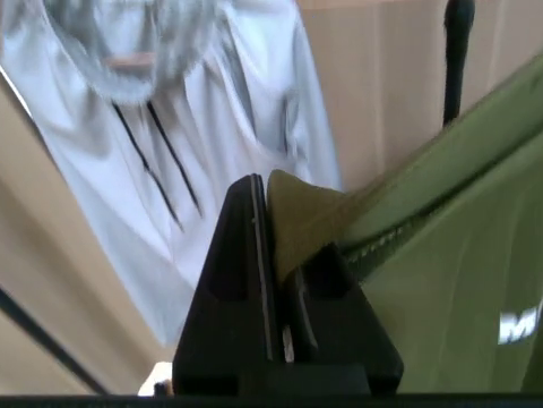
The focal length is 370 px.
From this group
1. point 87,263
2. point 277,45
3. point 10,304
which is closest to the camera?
point 277,45

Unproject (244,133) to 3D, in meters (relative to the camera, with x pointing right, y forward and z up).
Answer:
(-0.026, 0.341, 0.065)

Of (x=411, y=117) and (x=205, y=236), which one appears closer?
(x=205, y=236)

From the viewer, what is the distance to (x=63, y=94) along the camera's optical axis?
452 millimetres

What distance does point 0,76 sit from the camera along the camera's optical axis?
0.513m

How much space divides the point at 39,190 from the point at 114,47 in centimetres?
40.5

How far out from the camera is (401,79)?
875 mm

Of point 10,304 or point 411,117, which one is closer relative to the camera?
point 10,304

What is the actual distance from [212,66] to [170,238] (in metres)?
0.324

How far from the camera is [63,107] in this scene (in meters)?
0.467

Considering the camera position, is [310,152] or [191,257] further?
[191,257]

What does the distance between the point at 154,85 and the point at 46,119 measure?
25.1 cm

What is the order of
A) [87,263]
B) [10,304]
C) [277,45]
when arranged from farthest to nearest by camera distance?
[87,263], [10,304], [277,45]

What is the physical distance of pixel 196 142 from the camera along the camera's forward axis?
0.404 meters

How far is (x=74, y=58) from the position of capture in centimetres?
38.8

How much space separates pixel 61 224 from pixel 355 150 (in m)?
0.695

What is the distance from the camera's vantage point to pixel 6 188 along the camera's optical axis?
2.152 feet

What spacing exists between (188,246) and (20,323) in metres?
0.283

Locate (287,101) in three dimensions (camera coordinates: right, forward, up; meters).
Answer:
(0.013, 0.326, 0.089)

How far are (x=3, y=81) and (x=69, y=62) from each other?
0.640ft

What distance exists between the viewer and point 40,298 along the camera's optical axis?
76.4 cm

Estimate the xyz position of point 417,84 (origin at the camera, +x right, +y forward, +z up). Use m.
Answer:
(0.339, 0.906, 0.280)

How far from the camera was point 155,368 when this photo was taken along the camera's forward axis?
3.644 ft
